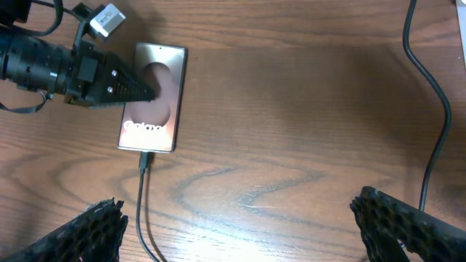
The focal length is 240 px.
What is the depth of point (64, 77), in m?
0.26
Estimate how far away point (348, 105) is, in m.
0.31
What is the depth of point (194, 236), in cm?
31.2
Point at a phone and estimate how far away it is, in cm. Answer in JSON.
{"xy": [149, 118], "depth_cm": 34.6}
